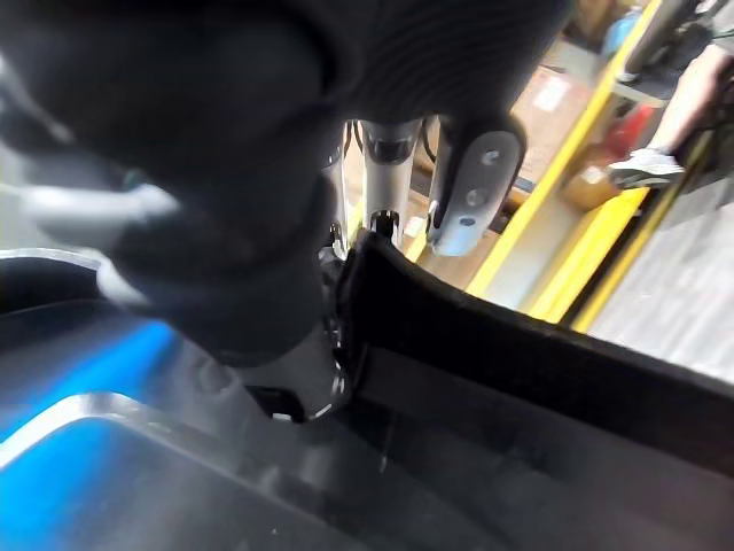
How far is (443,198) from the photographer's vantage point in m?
0.110

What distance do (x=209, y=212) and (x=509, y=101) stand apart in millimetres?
64

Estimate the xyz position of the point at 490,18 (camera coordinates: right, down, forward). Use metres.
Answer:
(0.019, -0.037, 0.048)

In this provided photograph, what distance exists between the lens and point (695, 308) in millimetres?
1152

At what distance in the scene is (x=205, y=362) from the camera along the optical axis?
149mm

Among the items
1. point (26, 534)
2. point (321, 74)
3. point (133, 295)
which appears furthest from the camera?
point (26, 534)

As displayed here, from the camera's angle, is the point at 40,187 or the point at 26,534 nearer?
the point at 40,187

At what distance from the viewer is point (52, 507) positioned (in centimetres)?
12.6

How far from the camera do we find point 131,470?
0.436 feet

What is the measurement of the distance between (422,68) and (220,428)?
0.141 meters

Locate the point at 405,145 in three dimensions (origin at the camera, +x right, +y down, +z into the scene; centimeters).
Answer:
(1.8, -4.9, 12.1)

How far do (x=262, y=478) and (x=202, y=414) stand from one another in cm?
3.6

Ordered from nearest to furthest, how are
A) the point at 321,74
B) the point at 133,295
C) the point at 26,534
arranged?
the point at 321,74 < the point at 133,295 < the point at 26,534

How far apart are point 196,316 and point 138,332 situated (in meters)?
0.139

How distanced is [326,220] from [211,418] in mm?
111

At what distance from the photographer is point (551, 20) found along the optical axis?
57 mm

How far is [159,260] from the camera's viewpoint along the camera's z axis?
63mm

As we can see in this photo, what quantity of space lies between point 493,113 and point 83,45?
0.065 meters

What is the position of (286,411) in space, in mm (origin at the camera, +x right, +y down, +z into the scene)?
(-21, 39, 108)

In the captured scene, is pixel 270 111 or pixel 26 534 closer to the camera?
pixel 270 111

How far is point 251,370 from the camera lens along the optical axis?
3.55 inches

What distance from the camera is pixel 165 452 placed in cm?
13.7

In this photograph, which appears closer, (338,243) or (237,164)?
(237,164)
